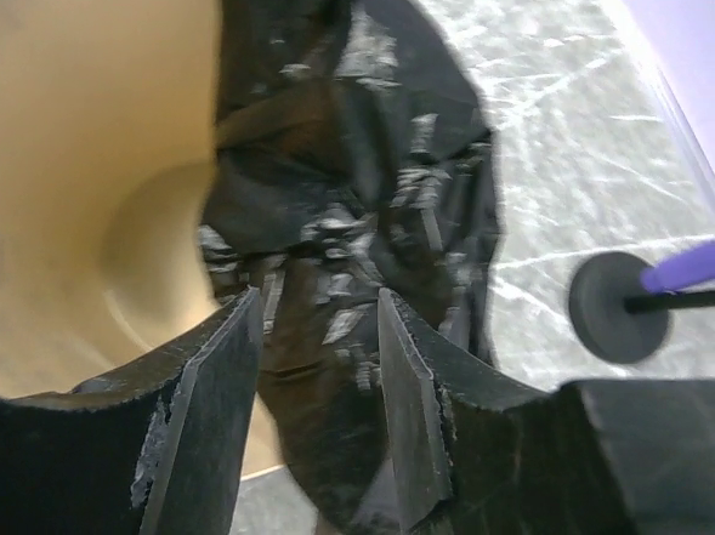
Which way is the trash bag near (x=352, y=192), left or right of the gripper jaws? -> I'm going with right.
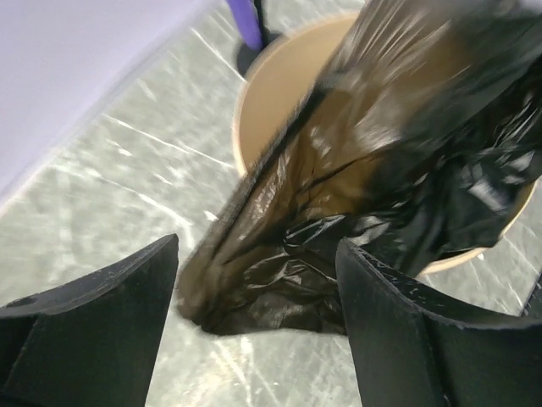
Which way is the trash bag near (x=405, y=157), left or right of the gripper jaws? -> I'm going with right.
